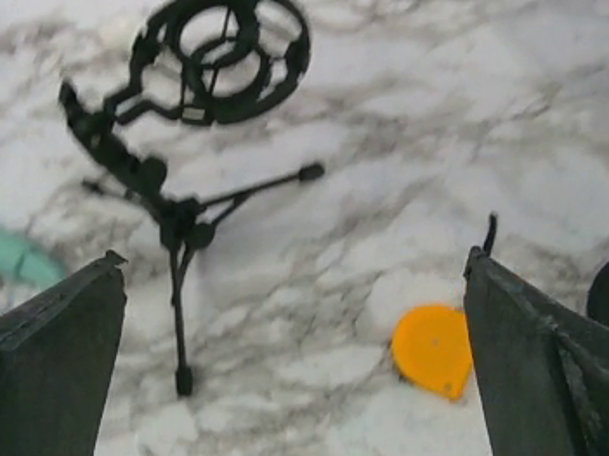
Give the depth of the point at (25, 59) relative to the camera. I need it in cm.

63.5

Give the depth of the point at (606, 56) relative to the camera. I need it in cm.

53.5

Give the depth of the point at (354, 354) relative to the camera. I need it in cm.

48.5

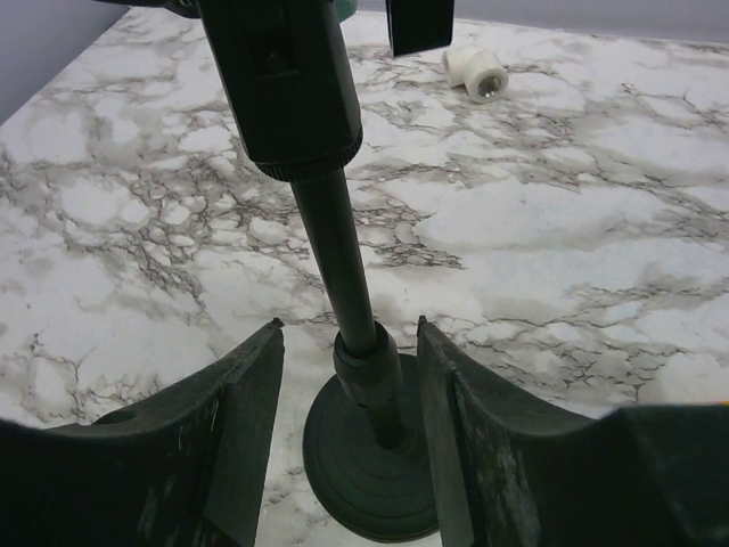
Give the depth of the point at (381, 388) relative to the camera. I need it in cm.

16.1

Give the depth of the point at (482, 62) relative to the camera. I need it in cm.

41.1

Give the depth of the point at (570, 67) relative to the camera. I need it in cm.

44.9

